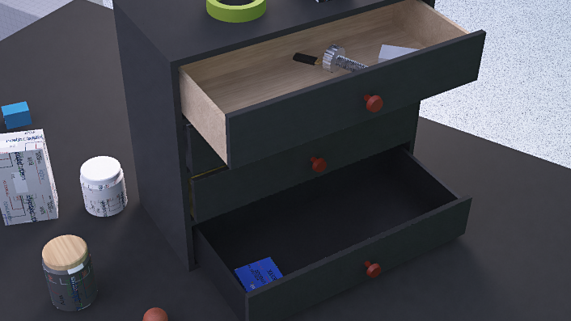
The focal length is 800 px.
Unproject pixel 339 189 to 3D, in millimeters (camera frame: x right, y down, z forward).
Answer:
(113, 61, 1679)

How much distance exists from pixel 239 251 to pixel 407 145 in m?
0.421

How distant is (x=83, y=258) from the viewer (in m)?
1.384

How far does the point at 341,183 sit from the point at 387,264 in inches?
9.55

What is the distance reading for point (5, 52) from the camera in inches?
83.23

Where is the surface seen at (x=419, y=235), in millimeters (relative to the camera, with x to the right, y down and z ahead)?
(251, 141, 1496)

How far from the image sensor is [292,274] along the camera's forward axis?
136.2 cm

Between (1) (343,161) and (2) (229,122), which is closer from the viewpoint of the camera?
(2) (229,122)

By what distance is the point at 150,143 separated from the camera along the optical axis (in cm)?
146.2

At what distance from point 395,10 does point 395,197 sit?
1.280 ft

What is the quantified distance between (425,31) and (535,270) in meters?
0.504

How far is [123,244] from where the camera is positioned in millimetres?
1569

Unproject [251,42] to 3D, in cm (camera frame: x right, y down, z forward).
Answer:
(-5.5, -18.9, 128.5)

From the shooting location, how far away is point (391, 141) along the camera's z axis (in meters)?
1.602

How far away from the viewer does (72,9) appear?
2.299m

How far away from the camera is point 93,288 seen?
1438mm

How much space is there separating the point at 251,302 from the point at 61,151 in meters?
0.686

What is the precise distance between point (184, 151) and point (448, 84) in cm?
46.2

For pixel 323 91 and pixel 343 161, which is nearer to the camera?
pixel 323 91

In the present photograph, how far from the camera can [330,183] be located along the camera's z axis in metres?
1.651
